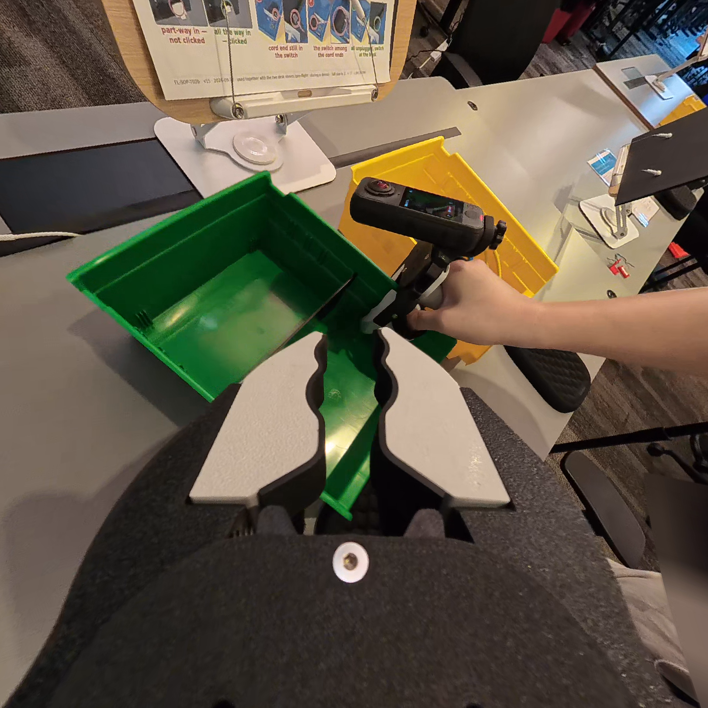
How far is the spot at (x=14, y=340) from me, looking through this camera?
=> 0.273 m
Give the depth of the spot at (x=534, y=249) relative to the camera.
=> 0.466 m
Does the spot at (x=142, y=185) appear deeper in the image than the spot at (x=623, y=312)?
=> yes
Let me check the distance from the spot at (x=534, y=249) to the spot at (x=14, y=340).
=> 0.644 m
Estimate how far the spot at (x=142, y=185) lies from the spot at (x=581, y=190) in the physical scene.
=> 1.132 m
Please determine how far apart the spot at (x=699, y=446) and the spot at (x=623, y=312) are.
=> 2.407 m
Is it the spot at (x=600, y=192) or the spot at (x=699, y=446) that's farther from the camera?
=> the spot at (x=699, y=446)
